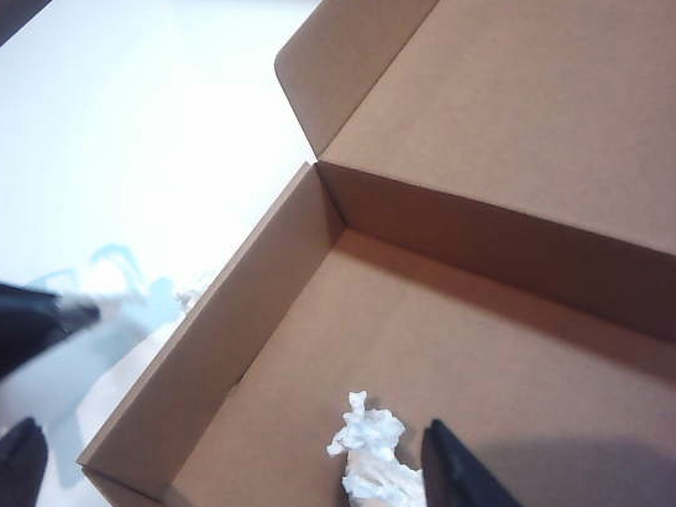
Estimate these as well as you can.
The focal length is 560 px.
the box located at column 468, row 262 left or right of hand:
right
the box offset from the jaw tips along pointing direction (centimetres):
17.4
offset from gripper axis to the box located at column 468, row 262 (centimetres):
right 9.8, down 8.7
